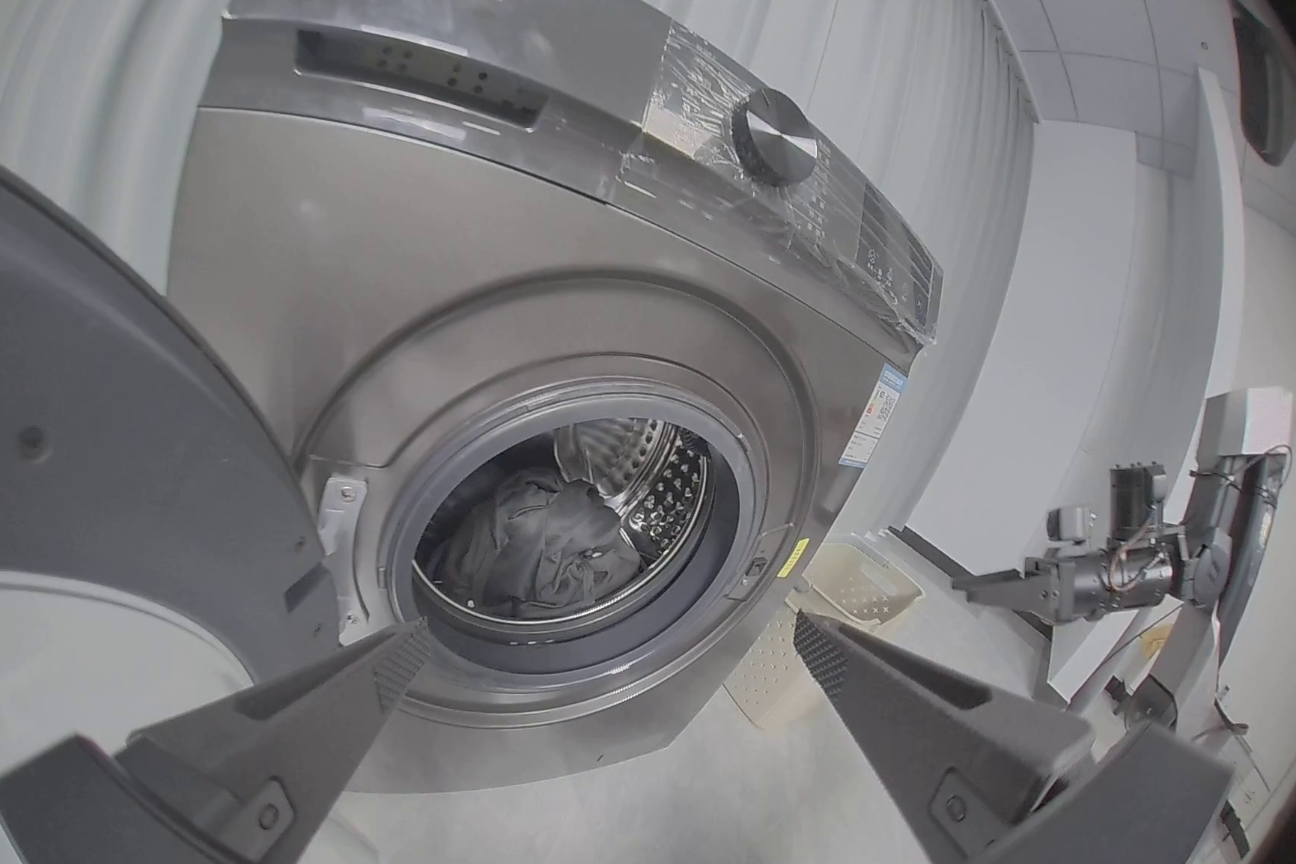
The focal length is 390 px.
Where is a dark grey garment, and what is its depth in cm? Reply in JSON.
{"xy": [540, 547], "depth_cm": 42.1}
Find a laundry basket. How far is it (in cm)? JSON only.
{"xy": [850, 583], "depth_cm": 85.6}
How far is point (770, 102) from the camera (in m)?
0.18
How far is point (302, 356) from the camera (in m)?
0.16
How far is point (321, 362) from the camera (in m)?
0.17
